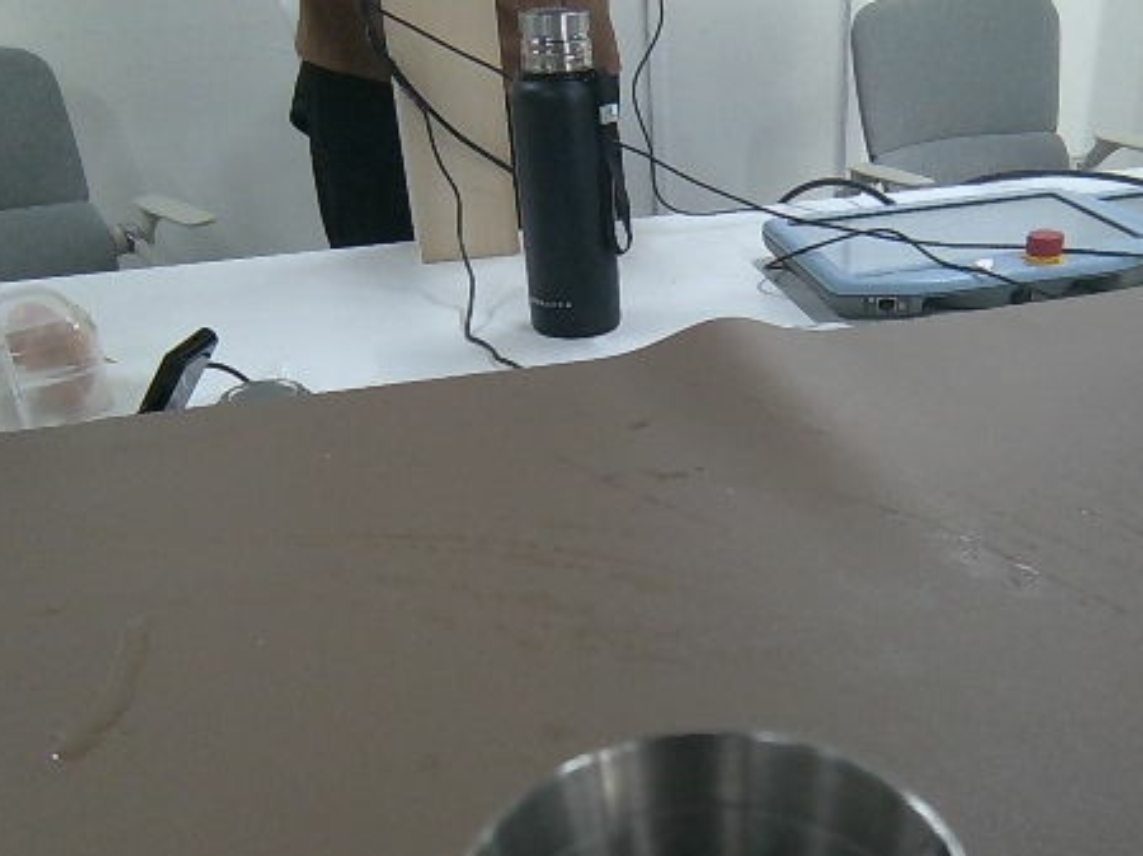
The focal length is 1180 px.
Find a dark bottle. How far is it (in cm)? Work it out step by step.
Pixel: (570, 179)
Edges: (515, 174), (619, 168)
Span in pixels = √((619 − 515)² + (174 − 168)²) = 104 px
Real span ≈ 7.6 cm
Distance from the camera = focal length × real span ÷ span in pixels = 1180 × 7.6 ÷ 104 = 86.2 cm
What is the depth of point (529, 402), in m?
0.515
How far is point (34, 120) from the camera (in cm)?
186.0
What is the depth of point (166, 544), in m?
0.412
